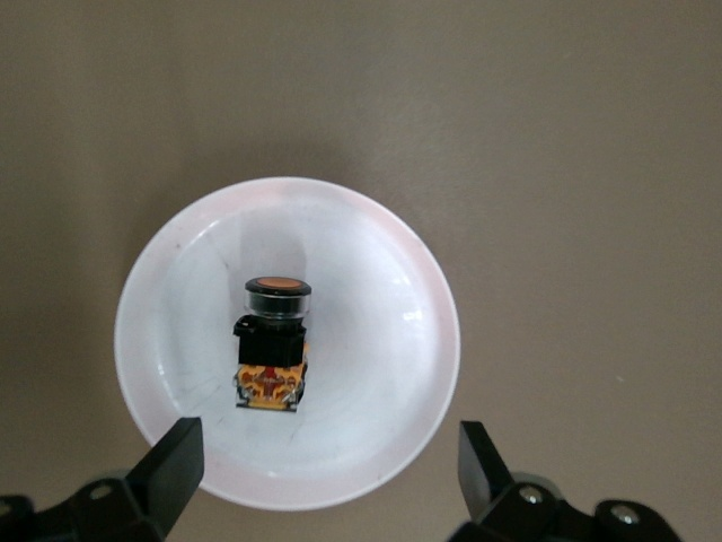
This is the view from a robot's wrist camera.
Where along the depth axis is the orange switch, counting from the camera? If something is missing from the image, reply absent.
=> The depth is 223 millimetres.
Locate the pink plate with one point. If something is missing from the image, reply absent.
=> (378, 340)
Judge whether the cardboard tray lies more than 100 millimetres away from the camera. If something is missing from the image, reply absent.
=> absent
